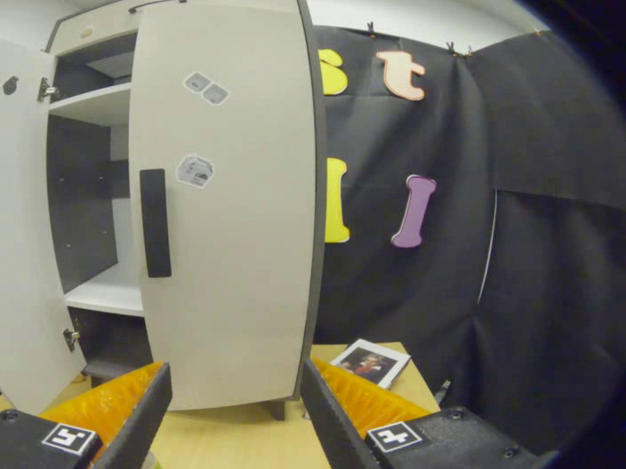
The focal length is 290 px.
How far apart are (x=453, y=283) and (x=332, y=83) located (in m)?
0.932

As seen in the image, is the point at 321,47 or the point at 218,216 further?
the point at 321,47

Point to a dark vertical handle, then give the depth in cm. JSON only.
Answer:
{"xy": [156, 223], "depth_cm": 29.8}

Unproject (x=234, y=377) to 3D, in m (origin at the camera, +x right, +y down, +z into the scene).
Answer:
(-0.120, 0.280, 0.419)

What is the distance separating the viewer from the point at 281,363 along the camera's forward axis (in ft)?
1.470

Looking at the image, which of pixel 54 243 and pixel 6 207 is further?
pixel 54 243

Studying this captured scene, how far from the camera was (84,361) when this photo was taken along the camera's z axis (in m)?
0.426

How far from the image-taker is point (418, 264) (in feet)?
3.317

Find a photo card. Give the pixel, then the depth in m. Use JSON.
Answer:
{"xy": [370, 364], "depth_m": 0.657}

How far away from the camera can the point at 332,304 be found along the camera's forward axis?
1001 mm

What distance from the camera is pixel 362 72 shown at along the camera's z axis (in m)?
0.842

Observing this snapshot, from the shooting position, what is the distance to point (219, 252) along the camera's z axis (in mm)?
360

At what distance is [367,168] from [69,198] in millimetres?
835

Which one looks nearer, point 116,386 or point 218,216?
point 116,386

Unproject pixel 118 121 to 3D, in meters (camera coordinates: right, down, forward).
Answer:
(-0.426, -0.321, 0.507)

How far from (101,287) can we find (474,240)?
47.61 inches

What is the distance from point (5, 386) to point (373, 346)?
0.859 meters

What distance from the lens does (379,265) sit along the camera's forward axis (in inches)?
39.01

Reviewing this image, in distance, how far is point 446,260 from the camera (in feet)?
3.329
